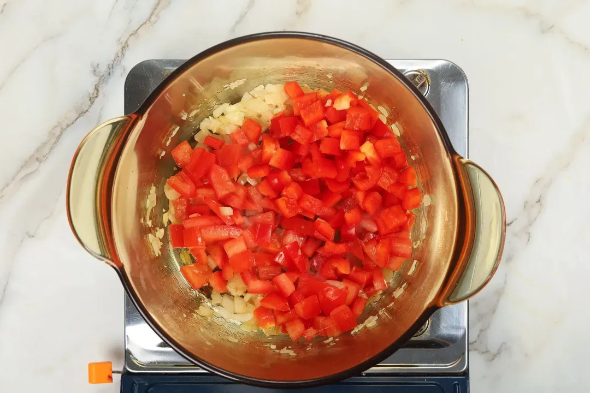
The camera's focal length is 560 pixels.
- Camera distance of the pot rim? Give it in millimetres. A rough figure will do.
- ~381 millimeters
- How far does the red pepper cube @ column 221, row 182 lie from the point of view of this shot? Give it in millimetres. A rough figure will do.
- ~431 millimeters
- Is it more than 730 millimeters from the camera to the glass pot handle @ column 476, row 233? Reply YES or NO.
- NO
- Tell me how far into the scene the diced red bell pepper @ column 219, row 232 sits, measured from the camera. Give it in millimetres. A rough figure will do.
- ~430 millimeters
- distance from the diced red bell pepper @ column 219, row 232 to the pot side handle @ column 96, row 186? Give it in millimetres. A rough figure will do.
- ~98 millimeters
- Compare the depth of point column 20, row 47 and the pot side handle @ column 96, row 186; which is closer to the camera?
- The pot side handle @ column 96, row 186
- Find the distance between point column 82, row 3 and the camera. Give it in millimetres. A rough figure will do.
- ~528 millimeters
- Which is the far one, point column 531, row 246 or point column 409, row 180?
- Point column 531, row 246
